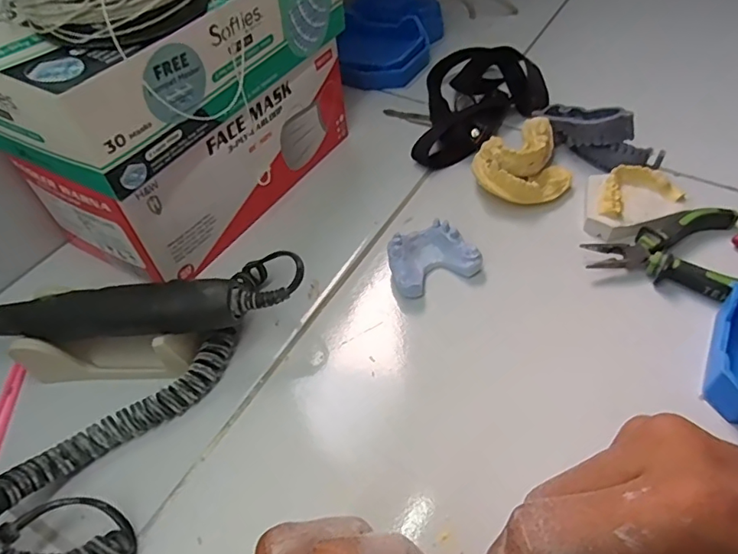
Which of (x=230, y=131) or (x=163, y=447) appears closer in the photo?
(x=163, y=447)

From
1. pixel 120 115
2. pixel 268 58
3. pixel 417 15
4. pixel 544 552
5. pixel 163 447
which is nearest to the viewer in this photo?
pixel 544 552

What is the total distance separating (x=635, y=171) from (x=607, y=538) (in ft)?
0.926

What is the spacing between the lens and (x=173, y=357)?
0.298 m

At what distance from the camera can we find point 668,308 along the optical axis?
0.310 metres

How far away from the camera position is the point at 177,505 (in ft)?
0.874

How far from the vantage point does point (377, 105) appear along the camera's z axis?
0.471m

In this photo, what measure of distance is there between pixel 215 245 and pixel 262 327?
0.071 meters

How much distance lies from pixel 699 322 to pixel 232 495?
0.284 m

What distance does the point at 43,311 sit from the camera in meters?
0.303

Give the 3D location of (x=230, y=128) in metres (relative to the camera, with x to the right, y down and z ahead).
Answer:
(-0.084, -0.091, 0.330)

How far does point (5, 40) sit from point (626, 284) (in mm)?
359

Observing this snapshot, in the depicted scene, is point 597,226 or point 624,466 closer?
point 624,466

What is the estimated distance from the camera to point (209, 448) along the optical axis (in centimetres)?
28.3

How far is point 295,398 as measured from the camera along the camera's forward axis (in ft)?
0.986

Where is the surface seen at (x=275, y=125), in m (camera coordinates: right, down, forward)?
(-0.062, -0.102, 0.360)

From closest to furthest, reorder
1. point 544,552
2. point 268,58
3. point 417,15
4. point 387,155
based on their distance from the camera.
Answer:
point 544,552 → point 268,58 → point 387,155 → point 417,15

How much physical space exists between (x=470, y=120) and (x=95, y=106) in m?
0.268

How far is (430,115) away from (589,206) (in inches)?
6.28

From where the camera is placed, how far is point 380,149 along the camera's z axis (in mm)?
438

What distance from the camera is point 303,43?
0.349 m

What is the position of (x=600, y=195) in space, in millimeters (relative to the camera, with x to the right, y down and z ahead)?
(163, -57, 356)
